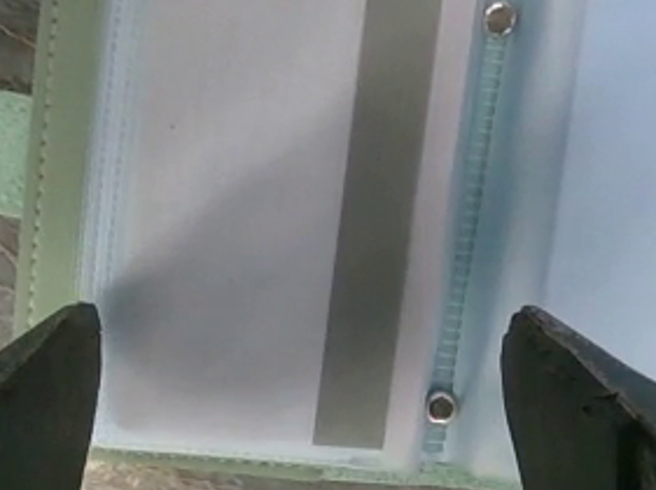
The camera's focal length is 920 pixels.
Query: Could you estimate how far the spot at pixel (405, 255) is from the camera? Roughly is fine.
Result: around 16 centimeters
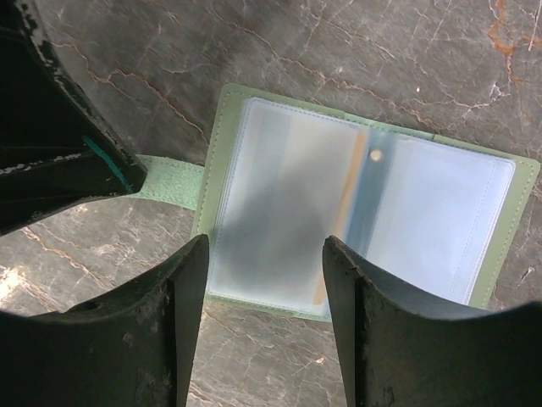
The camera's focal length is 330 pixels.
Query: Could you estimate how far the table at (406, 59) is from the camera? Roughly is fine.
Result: around 16 centimeters
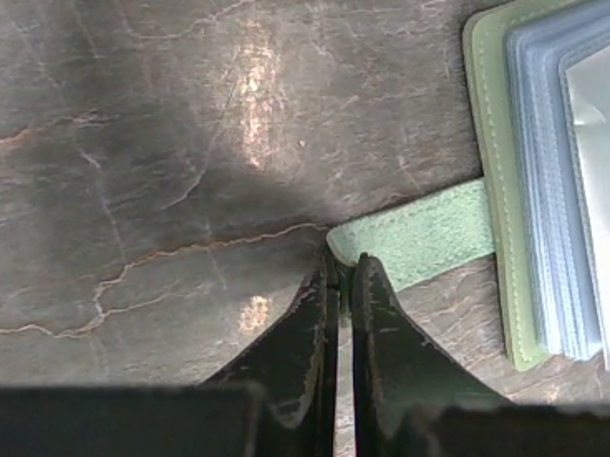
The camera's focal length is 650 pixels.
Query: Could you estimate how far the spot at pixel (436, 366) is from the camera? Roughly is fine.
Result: around 9 centimeters
